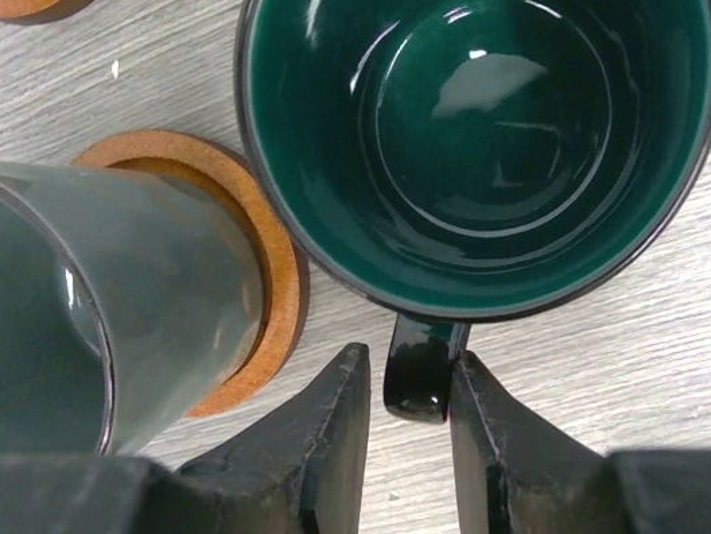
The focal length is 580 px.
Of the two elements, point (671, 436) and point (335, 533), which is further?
point (671, 436)

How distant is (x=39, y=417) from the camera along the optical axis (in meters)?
0.192

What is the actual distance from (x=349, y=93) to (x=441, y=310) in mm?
66

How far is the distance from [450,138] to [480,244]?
32 mm

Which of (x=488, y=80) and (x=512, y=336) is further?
(x=512, y=336)

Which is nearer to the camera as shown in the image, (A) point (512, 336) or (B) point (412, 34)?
(B) point (412, 34)

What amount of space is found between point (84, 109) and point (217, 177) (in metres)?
0.066

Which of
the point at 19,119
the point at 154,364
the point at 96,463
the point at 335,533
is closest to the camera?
the point at 96,463

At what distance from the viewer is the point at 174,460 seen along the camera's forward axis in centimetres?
25.3

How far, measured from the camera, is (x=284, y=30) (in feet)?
0.403

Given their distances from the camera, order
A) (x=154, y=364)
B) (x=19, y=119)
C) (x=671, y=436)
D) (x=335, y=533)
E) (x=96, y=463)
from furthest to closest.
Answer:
(x=19, y=119) → (x=671, y=436) → (x=154, y=364) → (x=335, y=533) → (x=96, y=463)

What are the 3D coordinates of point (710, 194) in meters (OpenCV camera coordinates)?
(0.114, -0.023, 0.177)

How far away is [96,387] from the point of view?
0.715ft

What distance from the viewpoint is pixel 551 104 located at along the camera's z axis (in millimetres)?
158

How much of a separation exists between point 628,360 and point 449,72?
0.114 meters

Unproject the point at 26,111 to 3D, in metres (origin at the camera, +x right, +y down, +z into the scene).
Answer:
(-0.127, -0.060, 0.243)

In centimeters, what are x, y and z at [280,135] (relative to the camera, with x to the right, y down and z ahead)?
(-1.5, -2.7, 12.5)

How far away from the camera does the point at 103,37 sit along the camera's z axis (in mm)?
228

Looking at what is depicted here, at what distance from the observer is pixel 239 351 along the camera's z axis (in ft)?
0.672

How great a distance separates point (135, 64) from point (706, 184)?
205 millimetres

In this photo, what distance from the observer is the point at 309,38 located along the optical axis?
13.1cm

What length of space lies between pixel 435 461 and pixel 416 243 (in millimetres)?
106

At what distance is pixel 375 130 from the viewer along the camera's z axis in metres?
0.160
